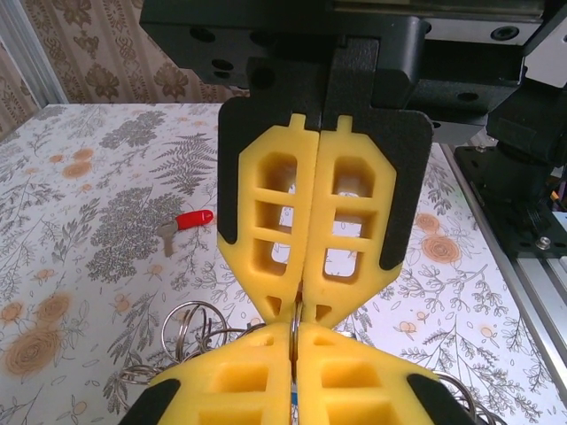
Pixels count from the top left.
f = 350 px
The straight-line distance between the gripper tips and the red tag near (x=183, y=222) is 33cm.
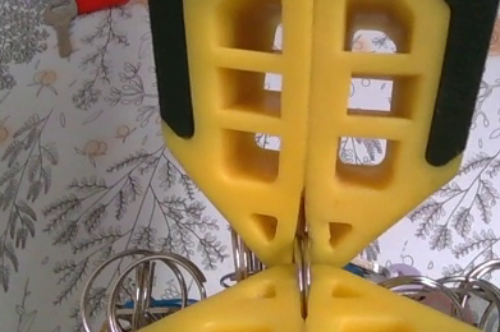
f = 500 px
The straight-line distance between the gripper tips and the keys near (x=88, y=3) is 32cm.
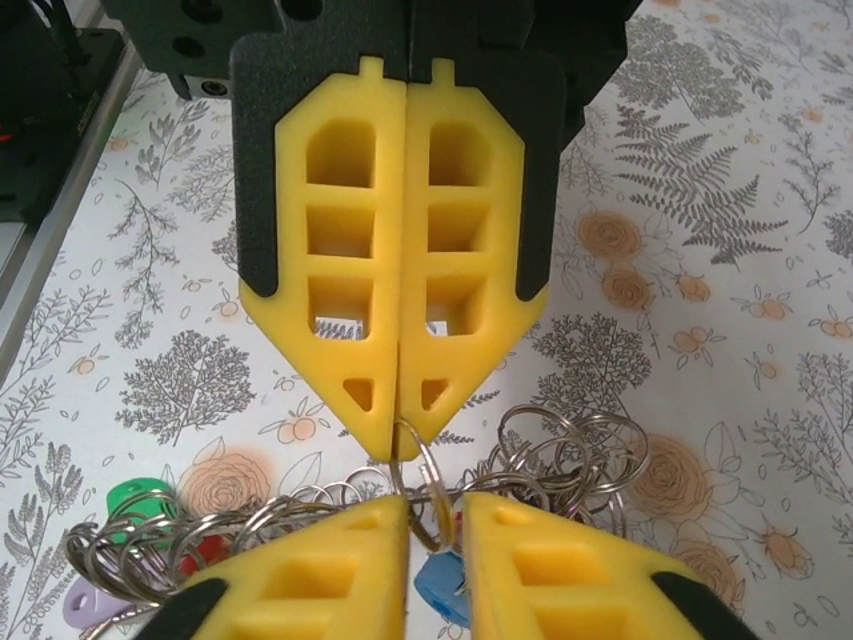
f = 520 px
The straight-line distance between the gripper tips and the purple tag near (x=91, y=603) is 18cm.
